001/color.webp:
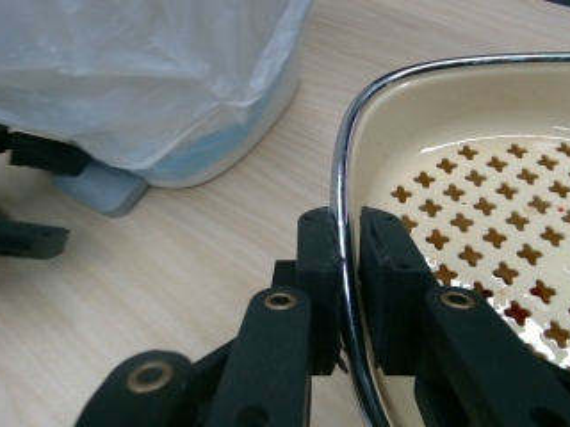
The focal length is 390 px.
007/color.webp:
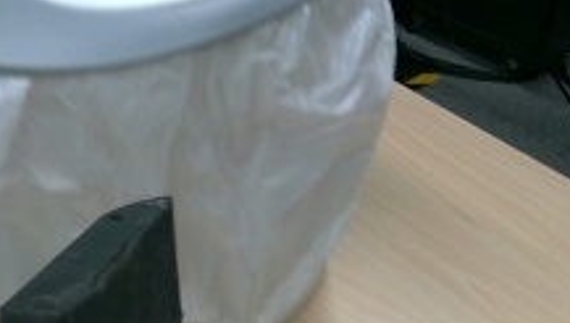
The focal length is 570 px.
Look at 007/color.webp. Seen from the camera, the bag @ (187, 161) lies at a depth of 0.23 m.
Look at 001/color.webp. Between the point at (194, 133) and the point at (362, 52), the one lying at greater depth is the point at (362, 52).
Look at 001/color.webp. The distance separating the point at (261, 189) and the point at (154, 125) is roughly 0.09 m.
